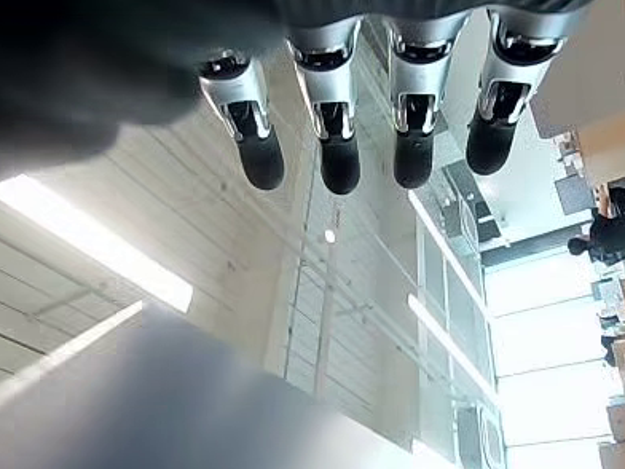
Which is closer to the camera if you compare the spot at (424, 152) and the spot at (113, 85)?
From the camera's viewpoint, the closer of the spot at (424, 152) and the spot at (113, 85) is the spot at (113, 85).

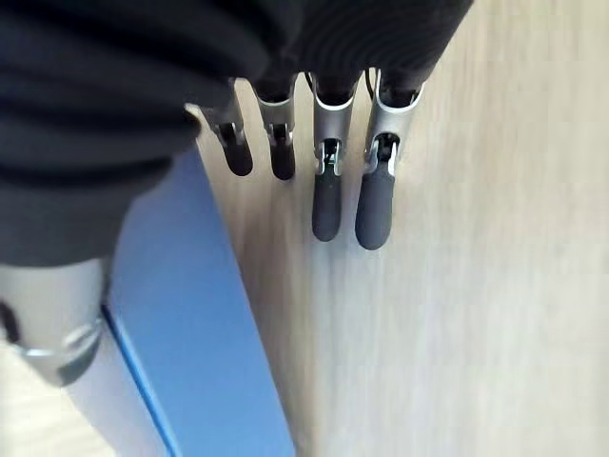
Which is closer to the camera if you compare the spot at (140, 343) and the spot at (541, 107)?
From the camera's viewpoint, the closer of the spot at (140, 343) and the spot at (541, 107) is the spot at (140, 343).

